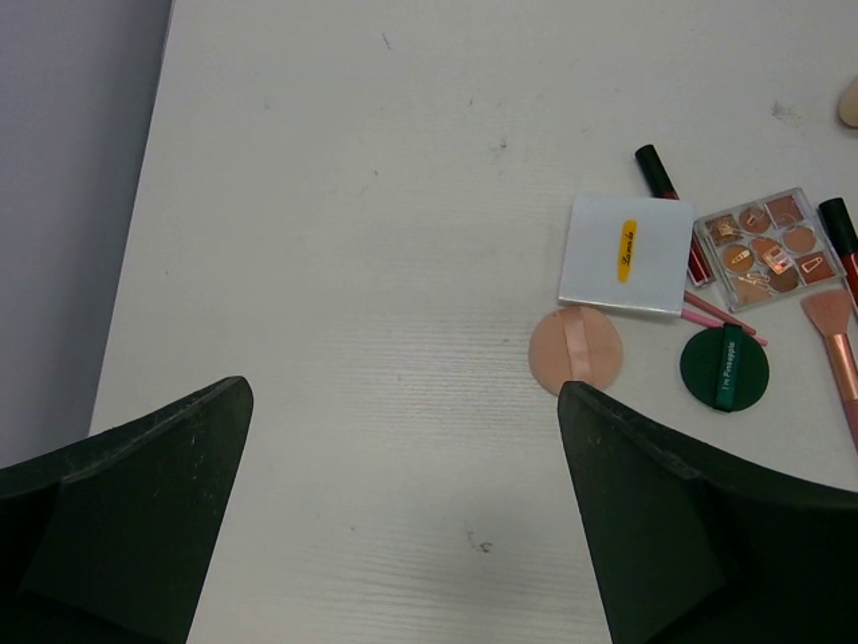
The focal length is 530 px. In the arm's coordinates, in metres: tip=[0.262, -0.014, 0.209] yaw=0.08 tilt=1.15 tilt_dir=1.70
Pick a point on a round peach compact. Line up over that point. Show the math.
Round peach compact: at (577, 345)
Going straight down, the gripper lands at: (450, 435)
Error right in the image ≈ 0.081 m
Error up in the image ≈ 0.055 m
Image right, in the arm's axes = (cos(yaw), sin(yaw)) = (cos(0.08), sin(0.08)) = (0.997, 0.080)
Image up, in the arm's axes = (-sin(yaw), cos(yaw)) = (-0.080, 0.997)
Move = error right × image right + error up × image up = 0.081 × (0.997, 0.080) + 0.055 × (-0.080, 0.997) = (0.076, 0.061) m
Target = tip + move = (0.262, -0.014) + (0.076, 0.061) = (0.338, 0.047) m
Length of the move = √(0.076² + 0.061²) = 0.097 m
Lined up before the move (within 0.02 m)? 0.097 ≥ 0.02, so no
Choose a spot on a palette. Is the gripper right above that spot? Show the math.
Palette: at (767, 247)
Going straight down, the gripper lands at: (450, 435)
Error right in the image ≈ 0.207 m
Error up in the image ≈ 0.118 m
Image right, in the arm's axes = (cos(yaw), sin(yaw)) = (cos(0.08), sin(0.08)) = (0.997, 0.080)
Image up, in the arm's axes = (-sin(yaw), cos(yaw)) = (-0.080, 0.997)
Move = error right × image right + error up × image up = 0.207 × (0.997, 0.080) + 0.118 × (-0.080, 0.997) = (0.197, 0.134) m
Target = tip + move = (0.262, -0.014) + (0.197, 0.134) = (0.459, 0.120) m
Length of the move = √(0.197² + 0.134²) = 0.238 m
Lined up (within 0.02 m)? 0.238 ≥ 0.02, so no
